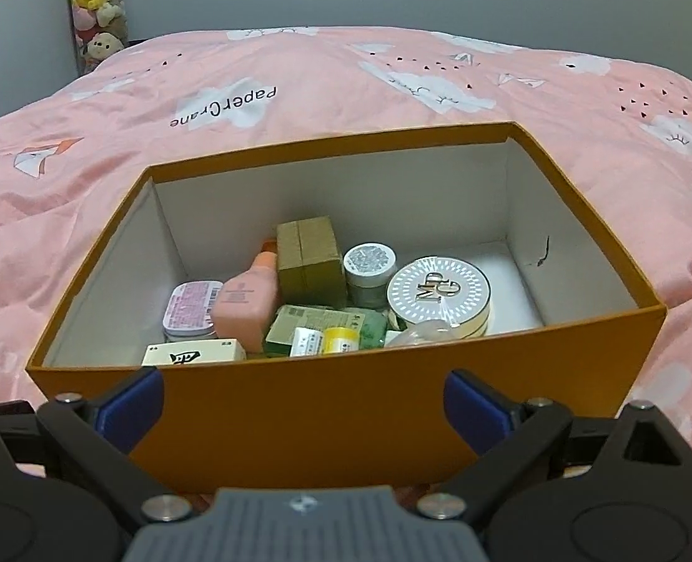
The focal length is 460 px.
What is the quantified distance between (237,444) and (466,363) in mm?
109

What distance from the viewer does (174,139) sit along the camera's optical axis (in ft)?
1.920

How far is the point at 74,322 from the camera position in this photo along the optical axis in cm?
22.5

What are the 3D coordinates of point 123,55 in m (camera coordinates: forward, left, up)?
(1.019, 0.571, 0.586)

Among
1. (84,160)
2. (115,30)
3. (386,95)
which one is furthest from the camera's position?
(115,30)

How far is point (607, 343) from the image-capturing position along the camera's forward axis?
0.586ft

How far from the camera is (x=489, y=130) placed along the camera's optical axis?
333 mm

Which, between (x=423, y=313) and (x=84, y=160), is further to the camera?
(x=84, y=160)

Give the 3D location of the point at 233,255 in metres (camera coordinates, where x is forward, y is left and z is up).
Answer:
(0.393, 0.096, 0.021)

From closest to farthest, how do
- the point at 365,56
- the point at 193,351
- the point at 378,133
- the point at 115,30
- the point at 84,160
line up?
1. the point at 193,351
2. the point at 378,133
3. the point at 84,160
4. the point at 365,56
5. the point at 115,30

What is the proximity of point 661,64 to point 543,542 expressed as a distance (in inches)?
102.11

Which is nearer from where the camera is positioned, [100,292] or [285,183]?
[100,292]

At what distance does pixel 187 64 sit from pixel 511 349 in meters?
0.784

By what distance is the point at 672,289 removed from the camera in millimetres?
236

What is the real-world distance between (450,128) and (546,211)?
0.095 meters

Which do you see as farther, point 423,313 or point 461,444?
point 423,313

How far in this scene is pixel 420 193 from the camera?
0.364m

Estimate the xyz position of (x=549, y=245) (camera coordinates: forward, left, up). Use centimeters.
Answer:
(29.6, -13.8, 2.3)

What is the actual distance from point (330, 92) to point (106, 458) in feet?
2.033

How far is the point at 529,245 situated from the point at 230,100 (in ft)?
1.616

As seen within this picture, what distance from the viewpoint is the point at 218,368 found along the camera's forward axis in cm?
17.5

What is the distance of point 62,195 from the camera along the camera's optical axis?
42.6cm

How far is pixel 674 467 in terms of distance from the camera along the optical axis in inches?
2.20
